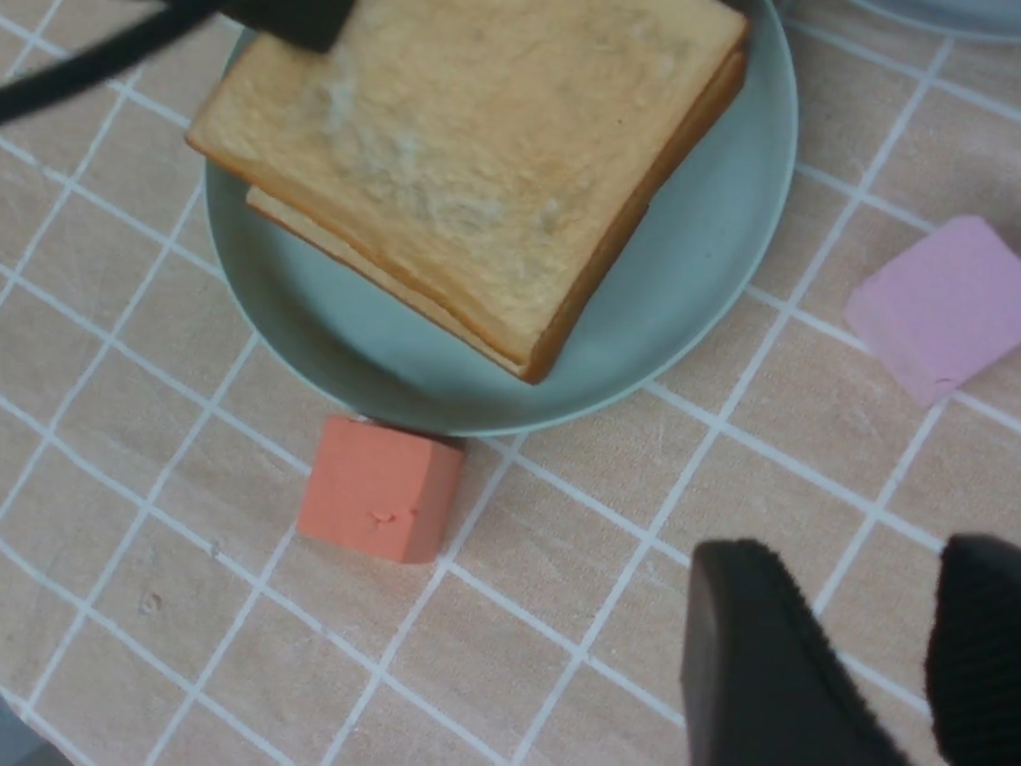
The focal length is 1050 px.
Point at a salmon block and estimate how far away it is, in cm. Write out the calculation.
Location: (382, 488)
Opposite edges: (312, 472), (448, 510)
Apparent size = sqrt((448 - 312)^2 + (510 - 472)^2) = 141 px
Real size ≈ 4.3 cm
Distance = focal length * real size / apparent size = 1050 * 4.3 / 141 = 32.0 cm
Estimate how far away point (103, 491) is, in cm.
36.1
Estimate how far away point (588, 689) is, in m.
0.307
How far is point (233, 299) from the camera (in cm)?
36.1
